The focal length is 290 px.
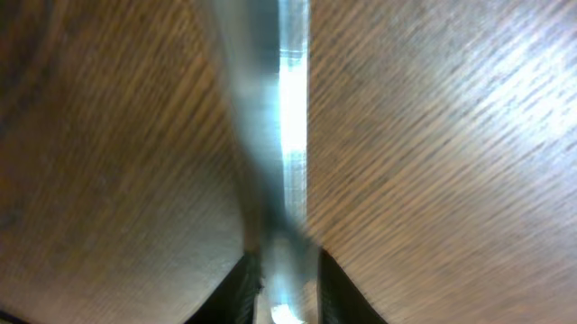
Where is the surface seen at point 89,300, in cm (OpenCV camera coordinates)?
(-7.3, 5.2, 10.7)

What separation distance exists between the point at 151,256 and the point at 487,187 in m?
0.103

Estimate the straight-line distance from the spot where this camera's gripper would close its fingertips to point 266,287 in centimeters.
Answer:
1.3

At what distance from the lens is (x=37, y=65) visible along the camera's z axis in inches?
2.54

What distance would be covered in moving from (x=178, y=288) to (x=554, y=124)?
12.1 centimetres

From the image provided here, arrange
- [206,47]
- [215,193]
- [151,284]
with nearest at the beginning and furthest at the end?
[206,47]
[215,193]
[151,284]

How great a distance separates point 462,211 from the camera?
84 mm

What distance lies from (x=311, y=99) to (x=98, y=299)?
0.107m

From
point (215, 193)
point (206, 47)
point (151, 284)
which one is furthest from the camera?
point (151, 284)

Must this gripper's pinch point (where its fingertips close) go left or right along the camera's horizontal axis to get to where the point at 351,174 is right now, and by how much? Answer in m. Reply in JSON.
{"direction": "right", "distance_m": 0.018}

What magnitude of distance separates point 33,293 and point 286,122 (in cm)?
11.4

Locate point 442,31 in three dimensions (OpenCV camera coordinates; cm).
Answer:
(3.2, -2.7, 6.0)

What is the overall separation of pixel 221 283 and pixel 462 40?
0.252 feet

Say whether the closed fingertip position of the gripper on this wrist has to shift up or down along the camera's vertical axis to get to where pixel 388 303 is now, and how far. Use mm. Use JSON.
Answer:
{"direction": "down", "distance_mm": 17}

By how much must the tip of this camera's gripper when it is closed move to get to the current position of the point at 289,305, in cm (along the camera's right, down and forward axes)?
(0.2, 1.8, 1.1)

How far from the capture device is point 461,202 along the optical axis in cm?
8.2

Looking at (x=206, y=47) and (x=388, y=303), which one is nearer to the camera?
(x=206, y=47)

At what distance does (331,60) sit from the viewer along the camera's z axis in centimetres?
6.3

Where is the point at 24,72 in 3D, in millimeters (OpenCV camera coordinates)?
(-59, -20, 65)

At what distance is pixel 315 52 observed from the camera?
0.204 ft

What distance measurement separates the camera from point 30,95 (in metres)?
0.068

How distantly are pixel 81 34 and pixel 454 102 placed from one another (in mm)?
84

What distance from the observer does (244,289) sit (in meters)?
0.070

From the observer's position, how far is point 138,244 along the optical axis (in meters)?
0.092

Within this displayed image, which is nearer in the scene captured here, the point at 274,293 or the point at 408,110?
the point at 408,110

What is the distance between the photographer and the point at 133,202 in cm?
8.4

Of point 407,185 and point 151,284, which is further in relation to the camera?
point 151,284
